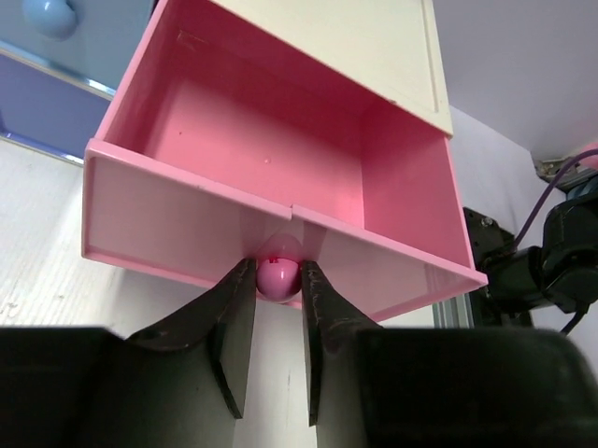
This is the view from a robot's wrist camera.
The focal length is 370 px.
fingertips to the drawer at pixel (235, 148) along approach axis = 85 millimetres
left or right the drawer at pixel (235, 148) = left
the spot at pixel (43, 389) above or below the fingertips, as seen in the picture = below
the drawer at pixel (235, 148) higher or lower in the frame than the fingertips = higher
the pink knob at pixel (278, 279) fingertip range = 10 millimetres
